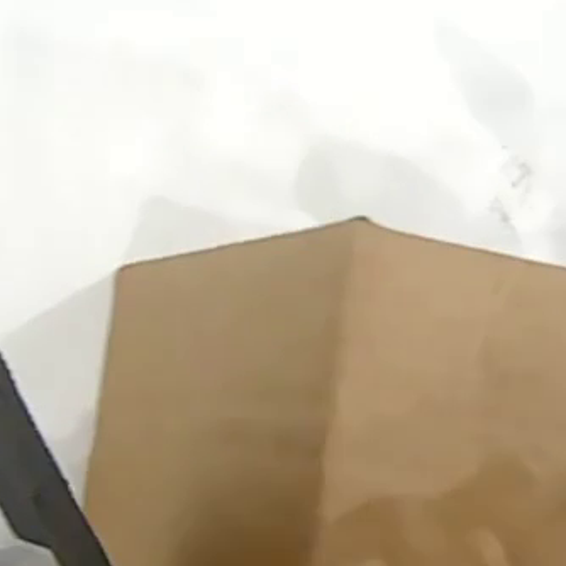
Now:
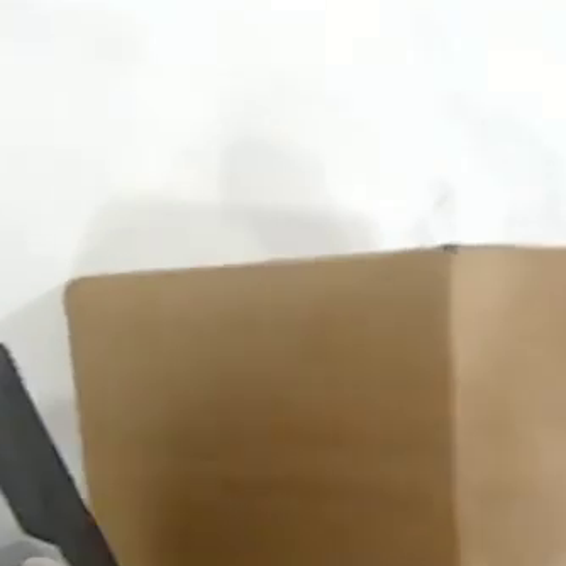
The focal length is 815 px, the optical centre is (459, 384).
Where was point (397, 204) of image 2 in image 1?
[469, 184]
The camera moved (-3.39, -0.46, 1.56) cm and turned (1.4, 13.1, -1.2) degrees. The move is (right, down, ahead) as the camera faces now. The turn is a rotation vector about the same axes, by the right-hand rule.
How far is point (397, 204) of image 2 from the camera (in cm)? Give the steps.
Match in image 1: (469, 184)
Lens distortion: small
With the camera's turn undone = (469, 184) rotated by (-1.4, -13.1, 1.2) degrees = (284, 199)
Parallax in x = 284 - 397 = -113 px
Pixels from centre = 284 - 459 = -175 px
Depth = (focal length * move right - pixels from centre * move ahead) / parallax = (815 * (-3.39) - (-175) * 1.56) / (-113) = (-2762.85 - (-273)) / (-113) = -2489.85 / (-113) = 22.0 cm
